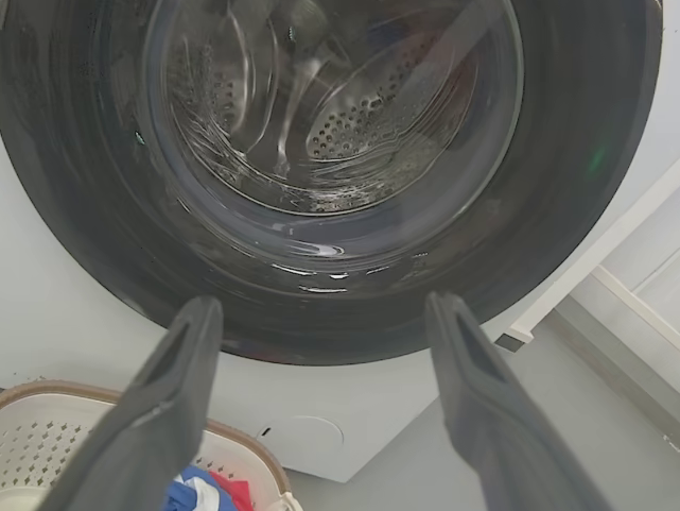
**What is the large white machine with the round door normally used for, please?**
Washing clothes

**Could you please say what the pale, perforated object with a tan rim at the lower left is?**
A laundry basket

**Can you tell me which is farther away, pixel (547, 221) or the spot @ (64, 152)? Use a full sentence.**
When pixel (547, 221) and the spot @ (64, 152) are compared by camera distance, the farther is pixel (547, 221).

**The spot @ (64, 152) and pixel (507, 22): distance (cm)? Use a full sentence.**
In the real scene, the spot @ (64, 152) and pixel (507, 22) are separated by 35.1 cm, point to point.

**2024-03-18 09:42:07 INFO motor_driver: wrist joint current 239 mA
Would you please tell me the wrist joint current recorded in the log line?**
The recorded wrist joint current is 239 mA.

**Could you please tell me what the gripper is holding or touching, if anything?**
The gripper doesn't appear to be holding anything.

